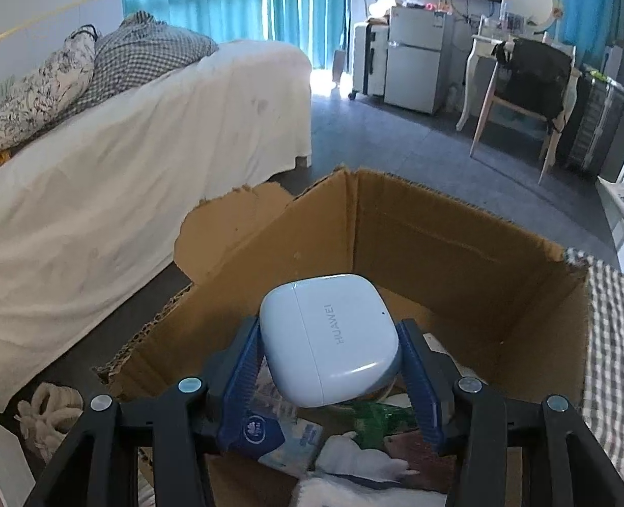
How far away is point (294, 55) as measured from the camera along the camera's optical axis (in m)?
1.049

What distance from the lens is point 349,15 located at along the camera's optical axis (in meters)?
2.176

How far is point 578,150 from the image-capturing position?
1437 mm

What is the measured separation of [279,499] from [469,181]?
1572 millimetres

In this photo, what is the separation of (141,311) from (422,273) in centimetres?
86.3

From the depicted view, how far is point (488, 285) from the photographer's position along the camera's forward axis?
0.269 meters

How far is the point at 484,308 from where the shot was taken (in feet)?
0.942

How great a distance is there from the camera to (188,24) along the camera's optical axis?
197.6 cm

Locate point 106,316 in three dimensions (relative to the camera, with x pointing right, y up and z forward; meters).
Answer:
(-0.629, -0.194, 0.799)

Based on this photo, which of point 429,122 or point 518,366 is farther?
point 429,122

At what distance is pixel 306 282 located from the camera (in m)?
0.116

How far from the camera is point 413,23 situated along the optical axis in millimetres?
1645

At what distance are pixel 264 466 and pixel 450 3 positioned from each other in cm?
270.6

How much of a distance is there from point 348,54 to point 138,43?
82.28 inches

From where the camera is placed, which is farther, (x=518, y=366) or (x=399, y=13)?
(x=399, y=13)

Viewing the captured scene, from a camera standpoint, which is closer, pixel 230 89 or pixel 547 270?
pixel 547 270

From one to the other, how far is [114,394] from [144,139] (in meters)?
0.782

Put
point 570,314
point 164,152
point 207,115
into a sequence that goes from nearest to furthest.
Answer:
point 570,314
point 164,152
point 207,115

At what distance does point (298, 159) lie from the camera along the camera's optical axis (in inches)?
56.94

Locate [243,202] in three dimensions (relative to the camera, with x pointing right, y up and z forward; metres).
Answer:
(-0.051, 0.037, 0.226)

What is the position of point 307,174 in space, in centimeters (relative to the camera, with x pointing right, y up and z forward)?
(-2.5, 37.8, 148.6)

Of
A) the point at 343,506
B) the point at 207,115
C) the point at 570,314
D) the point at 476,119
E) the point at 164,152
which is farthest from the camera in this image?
the point at 476,119

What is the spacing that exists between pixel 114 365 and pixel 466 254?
0.291m
